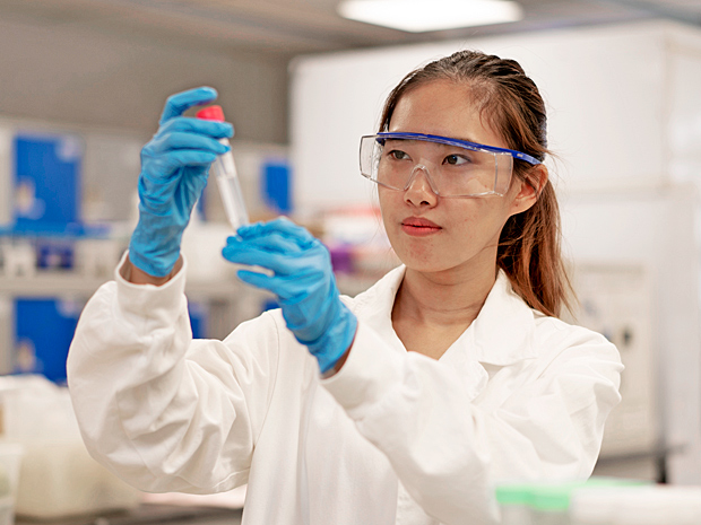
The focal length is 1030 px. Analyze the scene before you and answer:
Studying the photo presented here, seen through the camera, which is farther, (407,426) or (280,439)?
(280,439)

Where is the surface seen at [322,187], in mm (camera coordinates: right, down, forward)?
(-142, -383, 5292)

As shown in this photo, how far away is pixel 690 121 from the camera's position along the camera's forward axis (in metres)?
4.36

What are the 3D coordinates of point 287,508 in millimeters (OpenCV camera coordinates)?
(-91, 358, 1497)

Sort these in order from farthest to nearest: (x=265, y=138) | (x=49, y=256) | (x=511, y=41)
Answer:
(x=265, y=138) → (x=511, y=41) → (x=49, y=256)

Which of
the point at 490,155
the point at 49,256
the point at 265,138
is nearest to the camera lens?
the point at 490,155

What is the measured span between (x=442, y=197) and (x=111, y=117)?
611cm

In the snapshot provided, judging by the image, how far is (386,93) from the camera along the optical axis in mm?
4928

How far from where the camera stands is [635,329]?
425cm

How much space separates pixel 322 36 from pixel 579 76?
3521mm

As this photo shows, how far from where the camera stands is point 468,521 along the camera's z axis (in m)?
1.21

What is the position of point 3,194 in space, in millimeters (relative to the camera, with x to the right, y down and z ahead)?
(-2007, -393, 5954)

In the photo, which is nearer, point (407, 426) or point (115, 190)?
point (407, 426)

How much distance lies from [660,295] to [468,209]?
3166mm

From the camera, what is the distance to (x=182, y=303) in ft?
4.34

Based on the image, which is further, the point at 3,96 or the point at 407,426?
the point at 3,96

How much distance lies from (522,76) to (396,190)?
319mm

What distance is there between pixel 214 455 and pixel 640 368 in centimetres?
311

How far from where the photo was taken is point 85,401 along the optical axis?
4.33 feet

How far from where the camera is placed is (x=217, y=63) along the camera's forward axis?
788 centimetres

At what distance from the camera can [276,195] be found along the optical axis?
755 cm

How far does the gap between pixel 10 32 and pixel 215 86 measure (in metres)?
1.65

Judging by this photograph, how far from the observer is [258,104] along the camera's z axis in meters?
8.12
